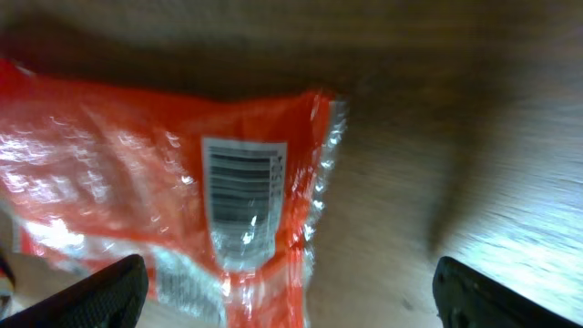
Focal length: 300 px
[request] Range to the point at 376,15?
[reply] around 73 mm
[request] depth of the point at 242,284
[reply] around 117 mm
[request] Judging from the image, how far is the point at 467,228 from the point at 301,169?
[reply] around 54 mm
[request] Which object has the greater depth, the point at 363,59 or the point at 86,41?
[reply] the point at 86,41
